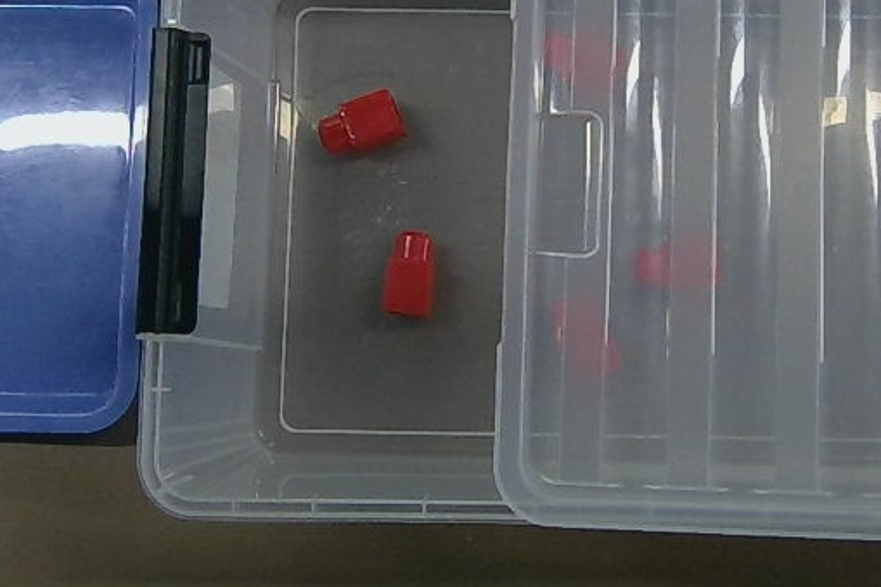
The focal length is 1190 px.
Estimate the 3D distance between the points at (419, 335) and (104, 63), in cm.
30.5
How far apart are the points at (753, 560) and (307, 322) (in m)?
0.358
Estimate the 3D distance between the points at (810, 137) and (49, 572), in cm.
59.2
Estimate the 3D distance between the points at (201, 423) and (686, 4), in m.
0.445
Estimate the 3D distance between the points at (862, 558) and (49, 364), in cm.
59.2
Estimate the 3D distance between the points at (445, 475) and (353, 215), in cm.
19.6
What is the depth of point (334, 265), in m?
0.852
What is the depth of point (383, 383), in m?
0.842
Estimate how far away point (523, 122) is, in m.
0.680
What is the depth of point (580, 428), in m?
0.669
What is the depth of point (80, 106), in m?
0.859
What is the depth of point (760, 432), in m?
0.670
